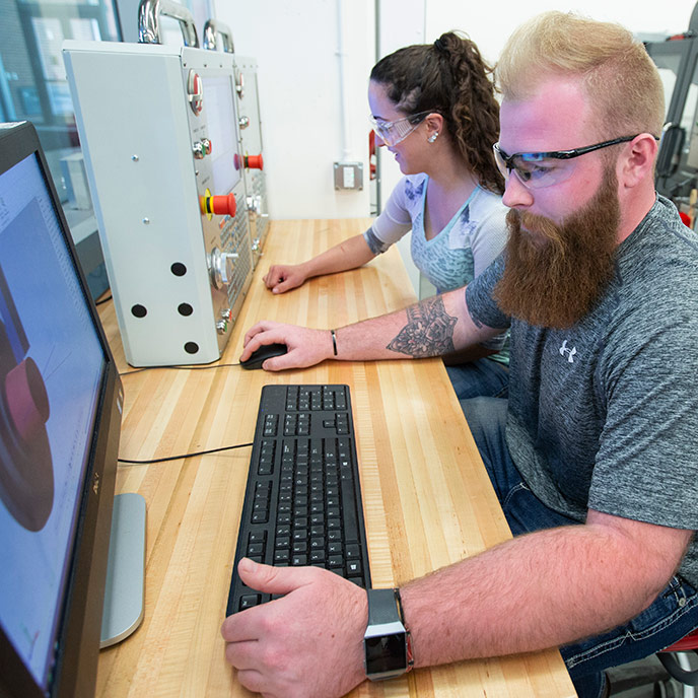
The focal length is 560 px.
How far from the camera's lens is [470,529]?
0.65 m

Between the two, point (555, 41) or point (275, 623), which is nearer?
point (275, 623)

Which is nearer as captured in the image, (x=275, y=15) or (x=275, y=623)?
(x=275, y=623)

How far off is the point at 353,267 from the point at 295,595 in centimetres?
110

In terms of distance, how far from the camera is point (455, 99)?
1.24 meters

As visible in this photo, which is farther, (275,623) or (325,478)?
(325,478)

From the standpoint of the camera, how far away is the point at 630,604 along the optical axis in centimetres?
56

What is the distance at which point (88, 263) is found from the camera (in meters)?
1.24

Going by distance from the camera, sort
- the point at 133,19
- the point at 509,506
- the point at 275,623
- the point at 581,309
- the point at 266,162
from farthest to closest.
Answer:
1. the point at 266,162
2. the point at 133,19
3. the point at 509,506
4. the point at 581,309
5. the point at 275,623

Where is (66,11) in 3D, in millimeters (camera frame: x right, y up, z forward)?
(-663, 791, 1306)

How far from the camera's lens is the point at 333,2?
1.67 metres

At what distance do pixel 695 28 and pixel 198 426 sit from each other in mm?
2490

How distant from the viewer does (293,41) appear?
1731mm

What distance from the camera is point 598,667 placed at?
0.74 m

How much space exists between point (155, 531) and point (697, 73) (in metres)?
2.62

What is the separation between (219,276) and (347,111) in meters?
1.08

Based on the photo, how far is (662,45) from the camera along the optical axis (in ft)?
7.18

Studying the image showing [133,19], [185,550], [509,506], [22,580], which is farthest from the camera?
[133,19]

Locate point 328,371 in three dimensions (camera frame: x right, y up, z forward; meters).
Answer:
(-0.04, -0.04, 1.01)

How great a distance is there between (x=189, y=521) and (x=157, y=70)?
624mm

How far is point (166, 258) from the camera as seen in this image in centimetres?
92

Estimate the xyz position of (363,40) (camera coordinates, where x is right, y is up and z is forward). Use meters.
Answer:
(0.05, 0.96, 1.73)

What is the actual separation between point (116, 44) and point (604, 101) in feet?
2.18
